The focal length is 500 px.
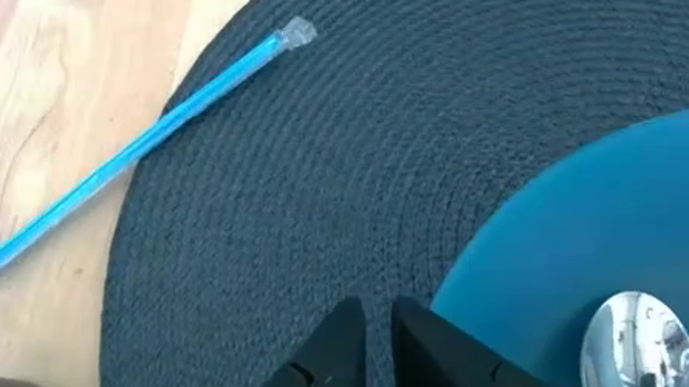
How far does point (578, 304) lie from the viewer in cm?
14.3

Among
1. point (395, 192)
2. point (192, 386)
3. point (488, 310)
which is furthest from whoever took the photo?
point (395, 192)

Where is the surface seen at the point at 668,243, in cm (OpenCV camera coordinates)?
(9.2, 1.5, 14.5)

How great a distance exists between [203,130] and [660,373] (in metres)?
0.178

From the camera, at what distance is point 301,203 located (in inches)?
7.56

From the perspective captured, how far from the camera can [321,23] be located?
224 millimetres

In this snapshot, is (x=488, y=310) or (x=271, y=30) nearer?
(x=488, y=310)

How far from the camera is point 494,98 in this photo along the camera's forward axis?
0.668ft

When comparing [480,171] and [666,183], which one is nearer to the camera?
[666,183]

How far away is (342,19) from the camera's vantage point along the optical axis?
224 mm

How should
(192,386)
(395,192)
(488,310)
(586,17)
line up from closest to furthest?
(488,310), (192,386), (395,192), (586,17)

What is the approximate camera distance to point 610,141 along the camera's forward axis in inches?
5.18

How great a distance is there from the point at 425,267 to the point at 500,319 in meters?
0.050

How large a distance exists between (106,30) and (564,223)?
0.220 meters

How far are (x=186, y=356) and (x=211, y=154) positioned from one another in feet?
0.263

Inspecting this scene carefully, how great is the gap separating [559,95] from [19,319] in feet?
0.751

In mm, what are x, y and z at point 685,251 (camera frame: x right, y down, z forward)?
(98, 17, 147)

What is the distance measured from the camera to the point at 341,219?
189 mm

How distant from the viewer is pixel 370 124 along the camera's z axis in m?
0.203

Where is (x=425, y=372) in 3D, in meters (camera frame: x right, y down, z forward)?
(0.013, 0.029, 0.080)

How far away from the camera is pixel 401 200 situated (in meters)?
0.190

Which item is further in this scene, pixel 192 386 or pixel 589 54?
pixel 589 54
